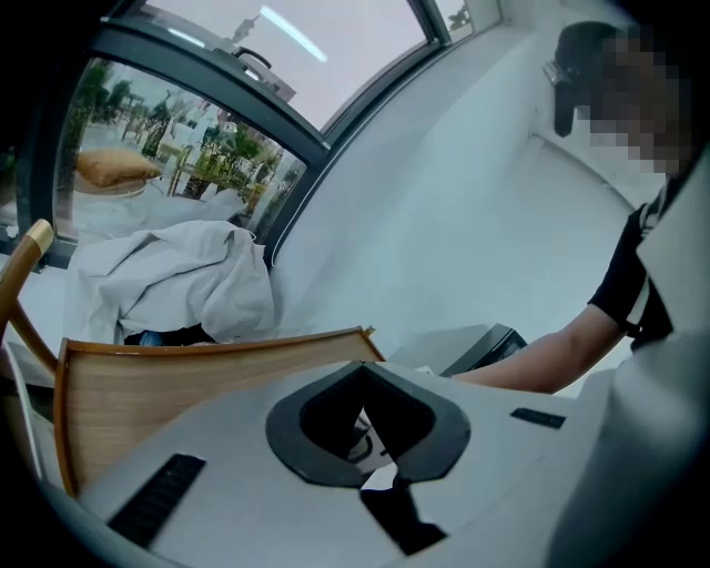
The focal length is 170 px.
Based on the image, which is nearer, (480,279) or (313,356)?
(313,356)

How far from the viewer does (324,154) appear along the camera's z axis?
495 millimetres

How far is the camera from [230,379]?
195mm

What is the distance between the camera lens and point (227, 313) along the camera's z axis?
34.4 cm

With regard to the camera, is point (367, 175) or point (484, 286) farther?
point (484, 286)

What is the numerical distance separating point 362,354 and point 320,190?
0.545 metres

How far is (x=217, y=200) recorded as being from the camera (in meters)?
0.545

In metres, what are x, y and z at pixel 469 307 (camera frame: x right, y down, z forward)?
(0.773, 0.183, 1.025)

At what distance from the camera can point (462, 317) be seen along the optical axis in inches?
41.20

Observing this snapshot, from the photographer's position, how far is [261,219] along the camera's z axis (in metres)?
0.702

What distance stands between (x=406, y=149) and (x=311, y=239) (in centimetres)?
39.0

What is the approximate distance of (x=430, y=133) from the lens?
34.7 cm

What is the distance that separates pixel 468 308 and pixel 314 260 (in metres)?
1.071

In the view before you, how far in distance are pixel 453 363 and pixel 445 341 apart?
0.182 metres

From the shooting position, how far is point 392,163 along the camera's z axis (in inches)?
15.49

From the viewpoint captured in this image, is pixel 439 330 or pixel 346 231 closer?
pixel 346 231

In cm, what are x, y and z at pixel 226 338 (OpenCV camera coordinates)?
(-34.5, 15.2, 36.4)
